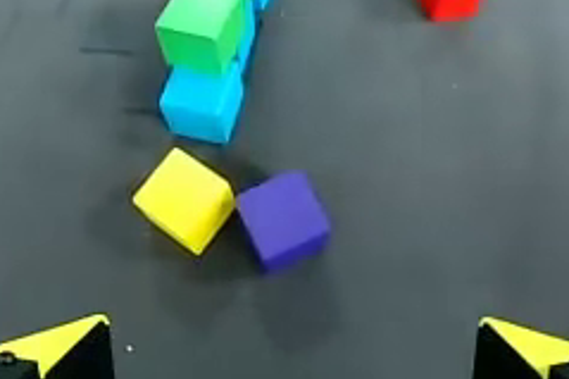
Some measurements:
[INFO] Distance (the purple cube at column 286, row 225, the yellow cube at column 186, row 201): 42 mm
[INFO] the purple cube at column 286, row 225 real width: 30 mm
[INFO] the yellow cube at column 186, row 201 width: 35 mm
